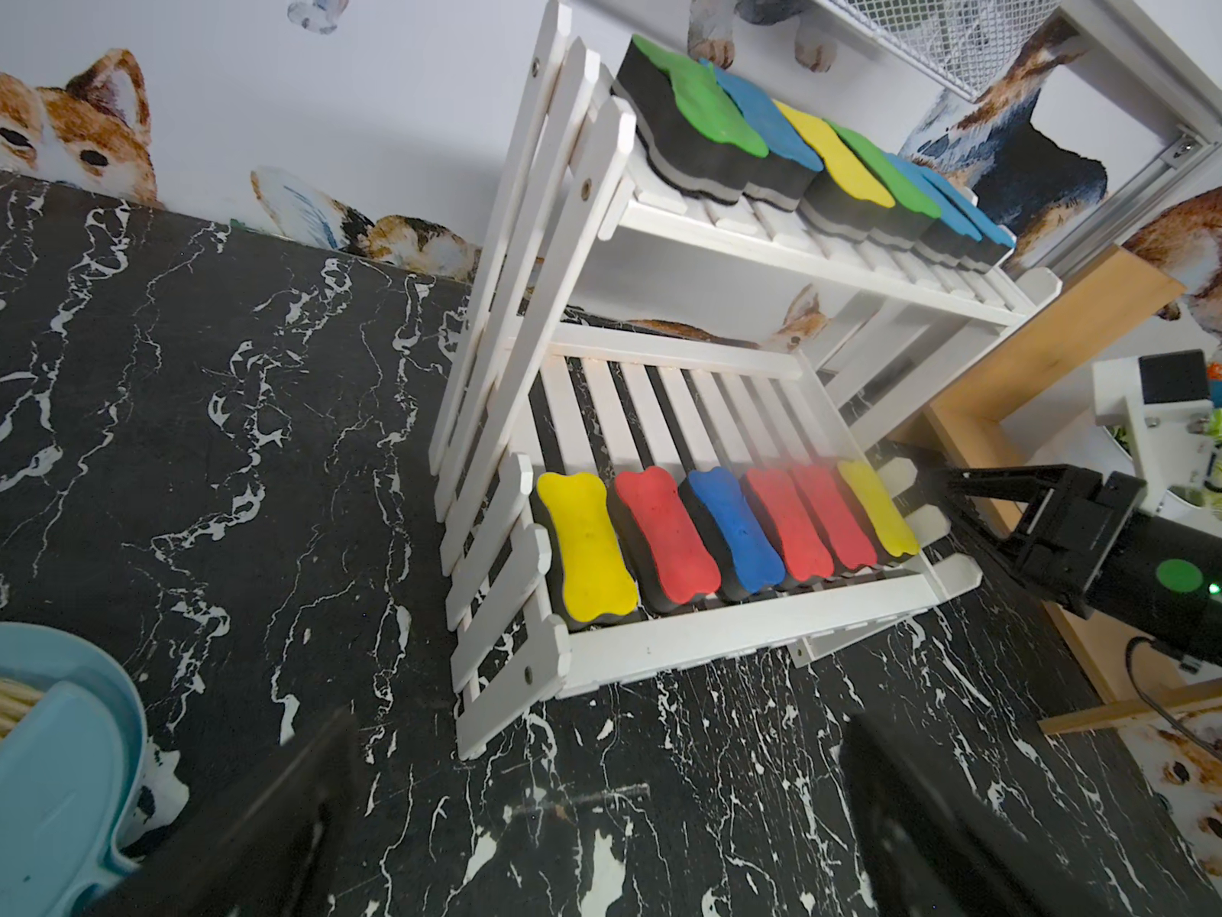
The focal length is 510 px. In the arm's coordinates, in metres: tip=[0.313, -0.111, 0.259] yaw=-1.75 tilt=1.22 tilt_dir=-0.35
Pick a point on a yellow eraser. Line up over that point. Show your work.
Yellow eraser: pixel (602, 594)
Going straight down, the gripper lands at: (406, 853)
Error right in the picture ≈ 0.045 m
Error up in the picture ≈ 0.081 m
Picture right, in the arm's axes = (cos(yaw), sin(yaw)) = (cos(-1.75), sin(-1.75)) = (-0.178, -0.984)
Picture up, in the arm's axes = (-sin(yaw), cos(yaw)) = (0.984, -0.178)
Move = error right · picture right + error up · picture up = 0.045 · (-0.178, -0.984) + 0.081 · (0.984, -0.178) = (0.072, -0.059) m
Target = tip + move = (0.313, -0.111) + (0.072, -0.059) = (0.385, -0.170) m
Distance to move = √(0.072² + (-0.059)²) = 0.093 m
Lined up to begin with (within 0.02 m)? 0.093 ≥ 0.02, so no
